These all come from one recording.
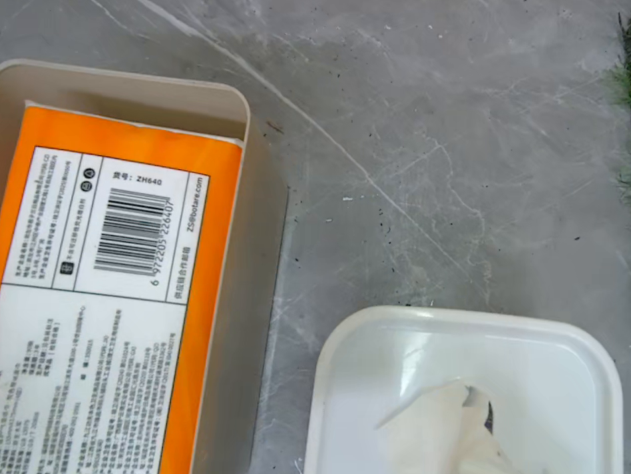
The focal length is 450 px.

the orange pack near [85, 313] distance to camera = 19.4 cm.
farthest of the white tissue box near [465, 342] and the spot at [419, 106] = The spot at [419, 106].
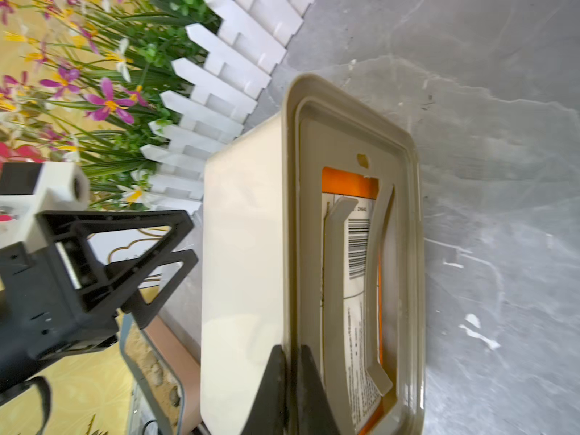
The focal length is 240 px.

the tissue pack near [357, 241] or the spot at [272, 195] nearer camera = The spot at [272, 195].
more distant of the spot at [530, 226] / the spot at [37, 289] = The spot at [530, 226].
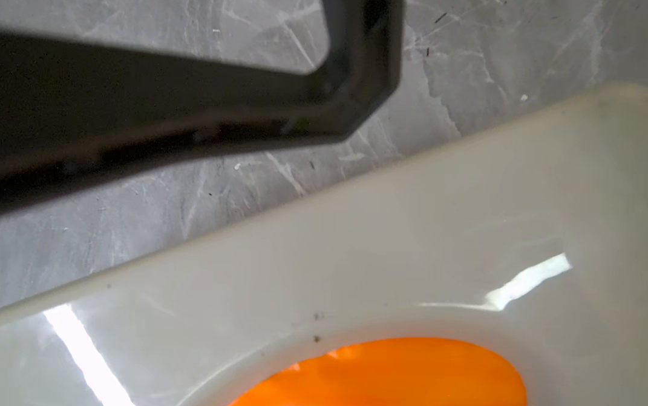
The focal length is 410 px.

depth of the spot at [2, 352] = 8.6 cm.
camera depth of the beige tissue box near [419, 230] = 9.3 cm.
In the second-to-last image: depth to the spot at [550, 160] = 16.4 cm.
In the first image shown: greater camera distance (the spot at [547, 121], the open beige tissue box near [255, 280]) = The spot at [547, 121].
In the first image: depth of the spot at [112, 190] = 20.5 cm.
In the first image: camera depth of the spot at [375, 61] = 30.3 cm.
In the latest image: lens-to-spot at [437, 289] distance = 8.9 cm.
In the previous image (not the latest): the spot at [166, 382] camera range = 38.1 cm.
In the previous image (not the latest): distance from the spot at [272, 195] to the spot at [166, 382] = 42.2 cm.
